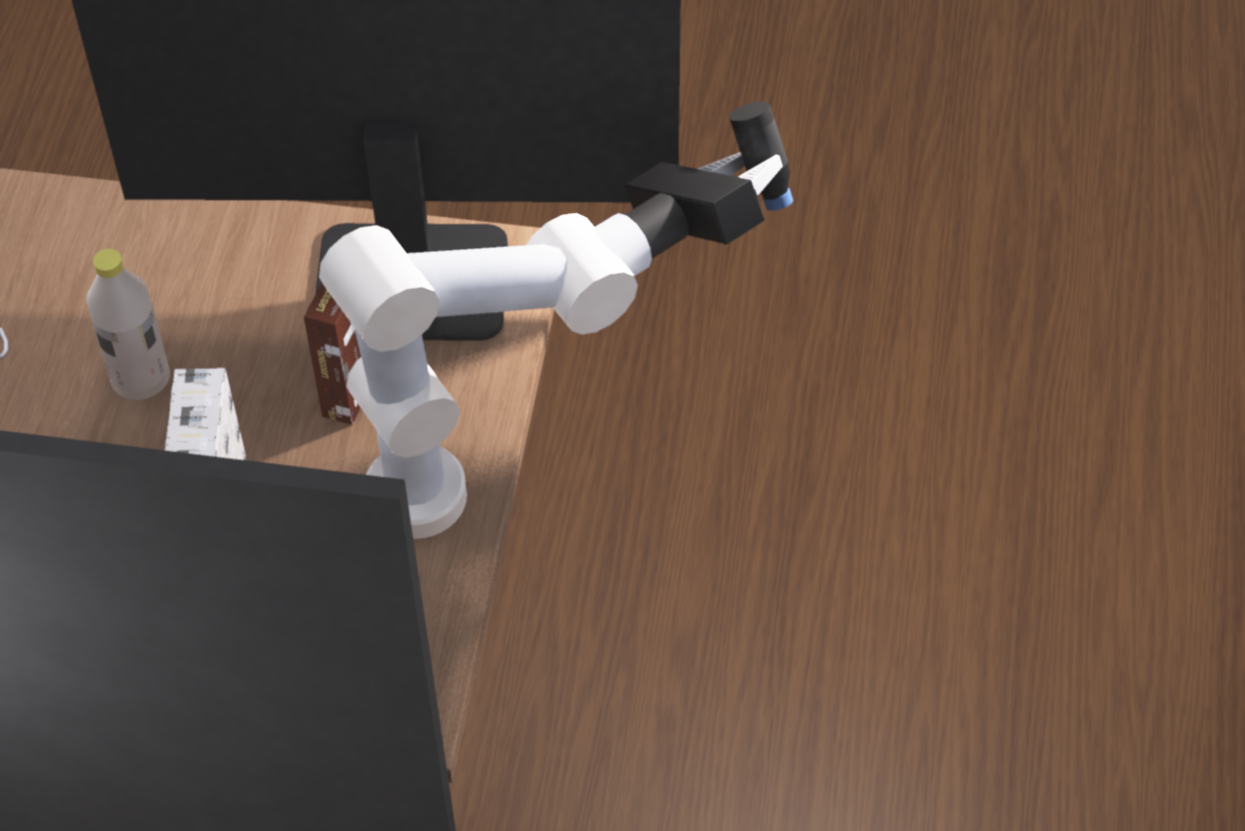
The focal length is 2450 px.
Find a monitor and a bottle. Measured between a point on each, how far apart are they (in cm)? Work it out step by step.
Monitor: at (387, 106), depth ≈ 260.9 cm
Bottle: at (762, 149), depth ≈ 255.9 cm
Offset in the image plane ≈ 40.0 cm
Depth offset = 260.9 - 255.9 = 5.0 cm
Total distance = √(offset in the image plane² + depth offset²) = √(40.0² + 5.0²) = 40.3 cm
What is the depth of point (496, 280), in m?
2.399
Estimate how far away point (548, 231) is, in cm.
246.0
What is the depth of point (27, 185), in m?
2.953
